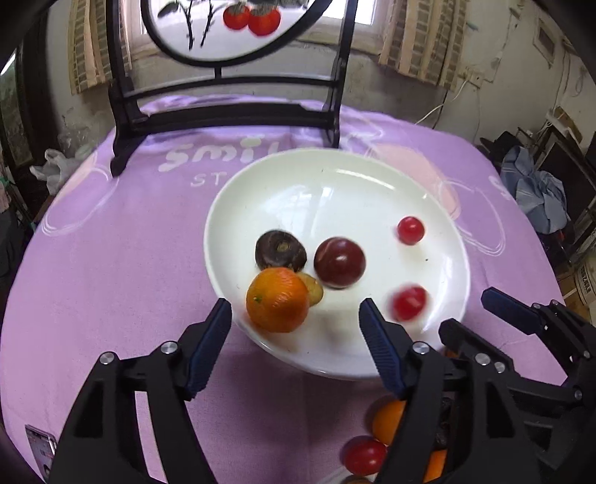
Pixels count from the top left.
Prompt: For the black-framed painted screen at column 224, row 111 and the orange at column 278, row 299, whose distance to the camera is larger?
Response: the black-framed painted screen

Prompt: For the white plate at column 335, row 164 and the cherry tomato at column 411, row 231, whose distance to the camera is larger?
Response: the white plate

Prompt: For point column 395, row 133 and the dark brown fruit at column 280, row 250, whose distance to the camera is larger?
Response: point column 395, row 133

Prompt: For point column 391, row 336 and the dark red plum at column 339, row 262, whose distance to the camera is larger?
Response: the dark red plum at column 339, row 262

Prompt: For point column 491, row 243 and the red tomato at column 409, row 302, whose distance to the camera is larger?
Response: point column 491, row 243

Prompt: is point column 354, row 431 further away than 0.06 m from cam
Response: yes

